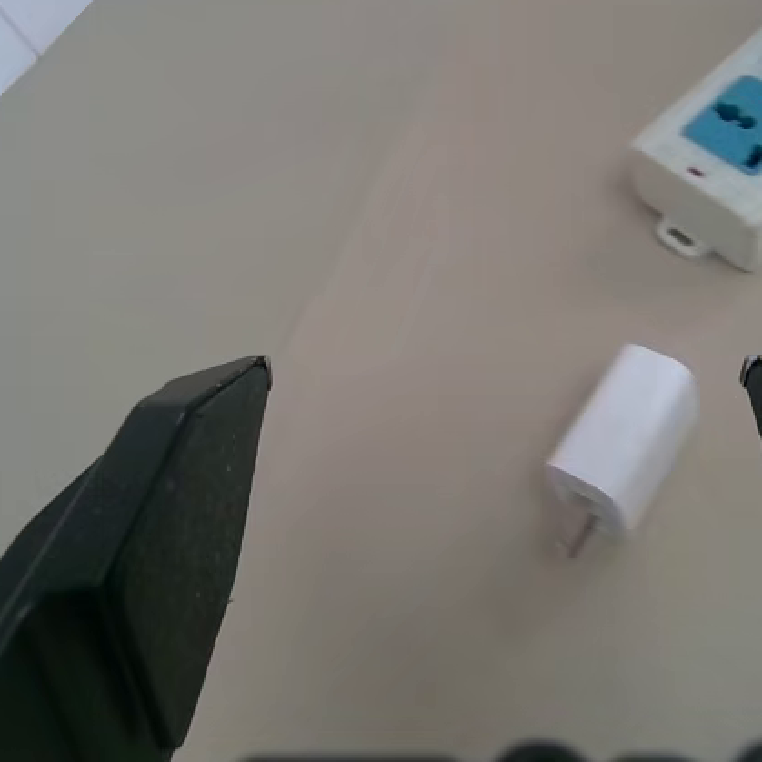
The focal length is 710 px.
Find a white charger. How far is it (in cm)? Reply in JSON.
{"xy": [617, 451], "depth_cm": 19.3}
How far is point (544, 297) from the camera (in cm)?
27.5
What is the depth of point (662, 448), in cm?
20.2
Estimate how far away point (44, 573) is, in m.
0.058
